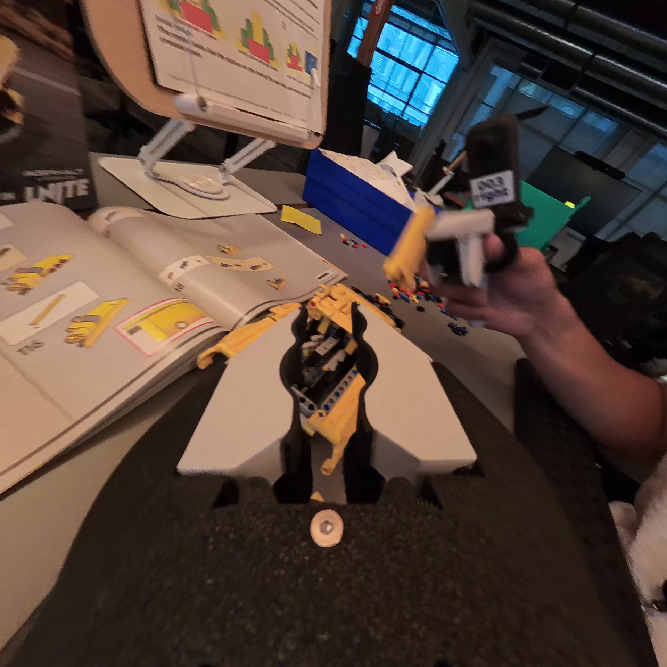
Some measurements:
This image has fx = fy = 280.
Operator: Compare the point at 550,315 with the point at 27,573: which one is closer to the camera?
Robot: The point at 27,573
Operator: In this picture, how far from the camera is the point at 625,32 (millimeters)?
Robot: 3340 millimeters
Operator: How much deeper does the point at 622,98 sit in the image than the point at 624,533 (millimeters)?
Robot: 4019 millimeters
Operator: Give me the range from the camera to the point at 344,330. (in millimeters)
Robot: 256 millimeters
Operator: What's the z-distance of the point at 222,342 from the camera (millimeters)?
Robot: 196 millimeters
